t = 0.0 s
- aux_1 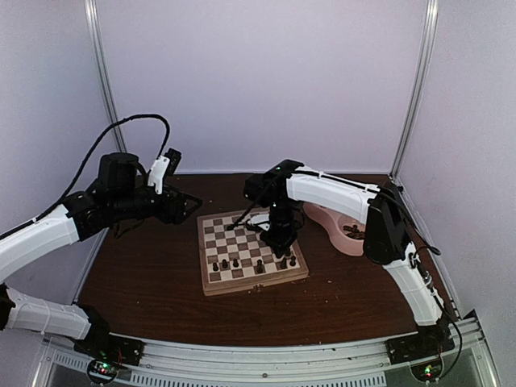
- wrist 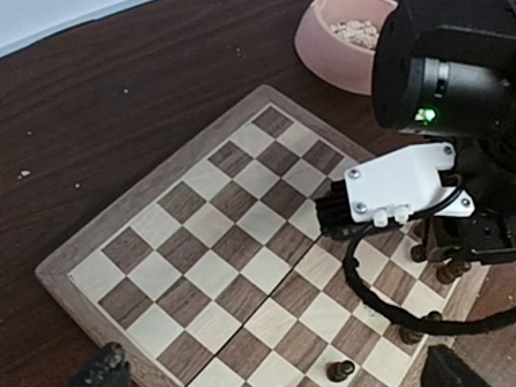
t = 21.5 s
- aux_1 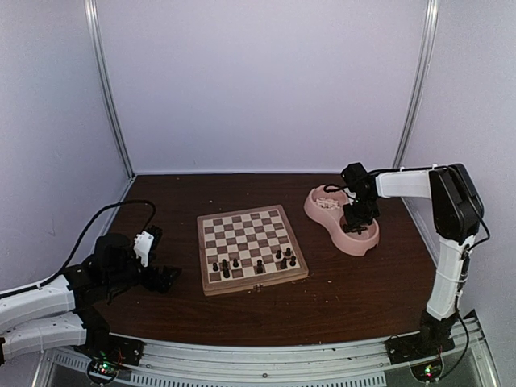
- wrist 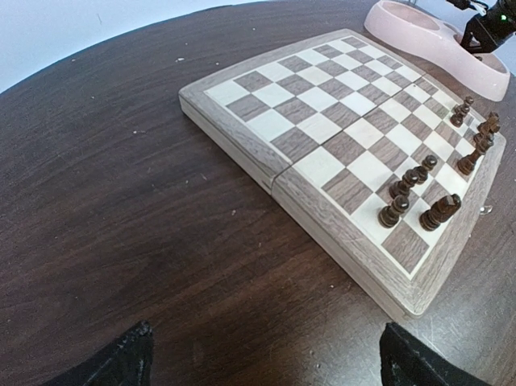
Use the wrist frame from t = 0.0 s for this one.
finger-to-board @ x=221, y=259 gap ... 10.0 inches
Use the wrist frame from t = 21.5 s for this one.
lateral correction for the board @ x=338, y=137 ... right 2.4 inches
